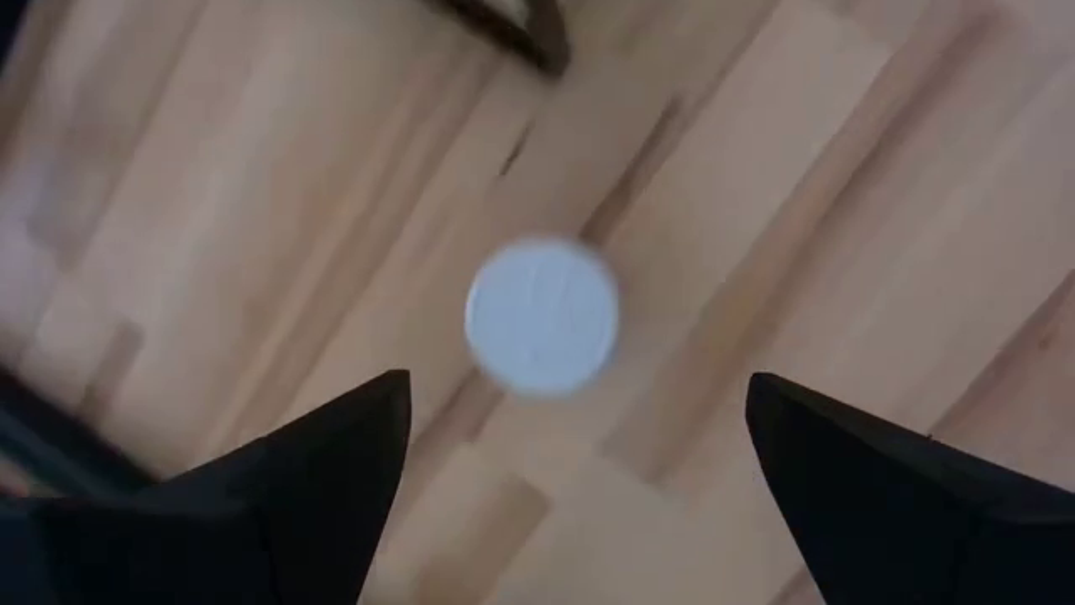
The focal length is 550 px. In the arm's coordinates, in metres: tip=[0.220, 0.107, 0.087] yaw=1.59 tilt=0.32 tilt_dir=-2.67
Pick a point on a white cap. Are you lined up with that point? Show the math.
White cap: at (543, 301)
Going straight down, the gripper lands at: (596, 382)
Gap right in the picture ≈ -0.013 m
Gap up in the picture ≈ 0.020 m
Picture right, in the arm's axes = (cos(yaw), sin(yaw)) = (cos(1.59), sin(1.59)) = (-0.019, 1.000)
Picture up, in the arm's axes = (-sin(yaw), cos(yaw)) = (-1.000, -0.019)
Move = gap right * picture right + gap up * picture up = -0.013 * (-0.019, 1.000) + 0.020 * (-1.000, -0.019) = (-0.020, -0.013) m
Goal = tip + move = (0.220, 0.107) + (-0.020, -0.013) = (0.200, 0.094) m
Length of the move = sqrt((-0.020)^2 + (-0.013)^2) = 0.024 m
Lined up (within 0.02 m)? 0.024 >= 0.02, so no
